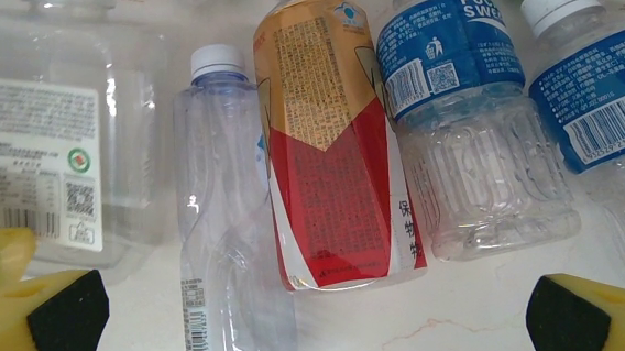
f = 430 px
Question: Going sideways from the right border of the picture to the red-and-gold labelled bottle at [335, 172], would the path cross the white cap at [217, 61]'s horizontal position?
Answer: no

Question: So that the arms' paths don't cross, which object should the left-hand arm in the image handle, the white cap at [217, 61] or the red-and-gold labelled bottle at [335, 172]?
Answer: the white cap

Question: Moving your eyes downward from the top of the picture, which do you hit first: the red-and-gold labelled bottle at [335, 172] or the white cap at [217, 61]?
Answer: the white cap

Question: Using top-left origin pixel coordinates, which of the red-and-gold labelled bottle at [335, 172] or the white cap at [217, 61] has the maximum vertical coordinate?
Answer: the red-and-gold labelled bottle

